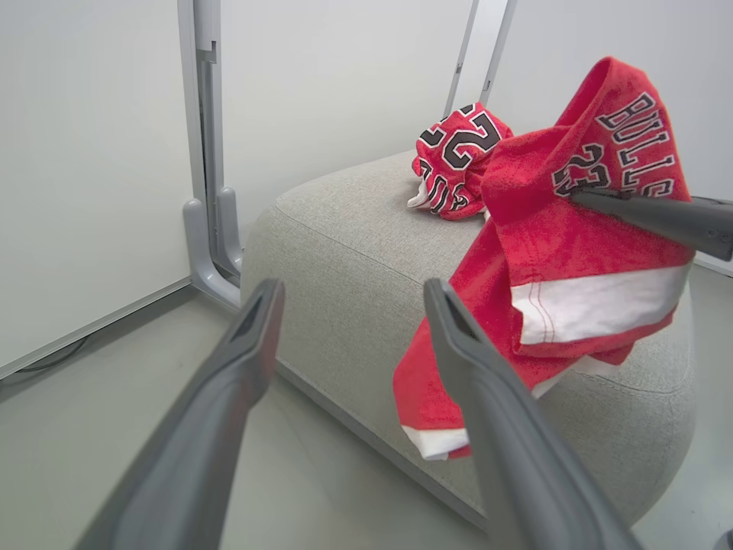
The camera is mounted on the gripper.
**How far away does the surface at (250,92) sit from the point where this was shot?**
Somewhere near 26.8 inches.

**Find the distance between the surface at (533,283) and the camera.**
About 8.4 inches.

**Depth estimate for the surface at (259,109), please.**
That's 28.2 inches.

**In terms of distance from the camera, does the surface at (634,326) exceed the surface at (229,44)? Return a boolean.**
false

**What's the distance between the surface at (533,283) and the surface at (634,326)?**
Approximately 2.3 inches.

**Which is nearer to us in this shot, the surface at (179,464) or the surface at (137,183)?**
Going with the surface at (179,464).

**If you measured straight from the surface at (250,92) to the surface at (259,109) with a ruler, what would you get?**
Just about 1.5 inches.

